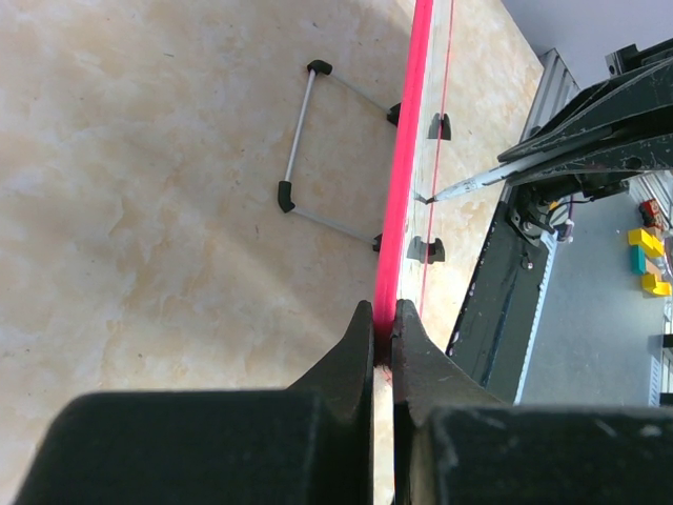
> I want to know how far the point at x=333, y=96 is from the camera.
Approx. 0.441m.
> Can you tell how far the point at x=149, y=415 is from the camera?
Approx. 0.035m.
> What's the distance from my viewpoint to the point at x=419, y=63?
Approx. 0.144m.
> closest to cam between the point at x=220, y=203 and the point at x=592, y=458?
The point at x=592, y=458.
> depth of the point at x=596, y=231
Approx. 0.723m.
